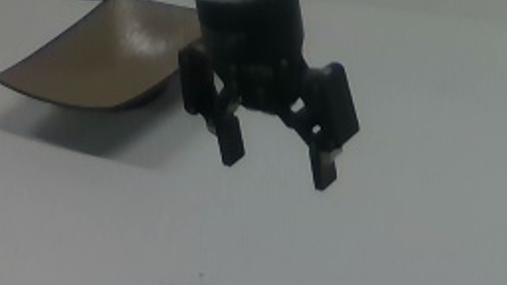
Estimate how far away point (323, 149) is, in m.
0.903
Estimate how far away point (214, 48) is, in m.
0.870
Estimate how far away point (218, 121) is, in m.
0.945
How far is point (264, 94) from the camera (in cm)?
89.0
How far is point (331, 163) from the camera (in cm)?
91.3
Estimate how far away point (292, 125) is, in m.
0.895
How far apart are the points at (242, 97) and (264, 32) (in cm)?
8.2
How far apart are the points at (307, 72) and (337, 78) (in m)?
0.022
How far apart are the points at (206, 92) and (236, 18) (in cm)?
13.6
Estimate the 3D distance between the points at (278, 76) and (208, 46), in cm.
5.5
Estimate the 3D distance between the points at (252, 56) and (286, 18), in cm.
3.6
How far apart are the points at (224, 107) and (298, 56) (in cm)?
8.3
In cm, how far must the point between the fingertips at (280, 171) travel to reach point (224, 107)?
7.0
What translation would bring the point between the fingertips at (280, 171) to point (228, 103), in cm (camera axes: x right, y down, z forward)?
-3.6, -5.4, -3.2
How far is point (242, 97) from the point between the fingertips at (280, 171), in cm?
7.3
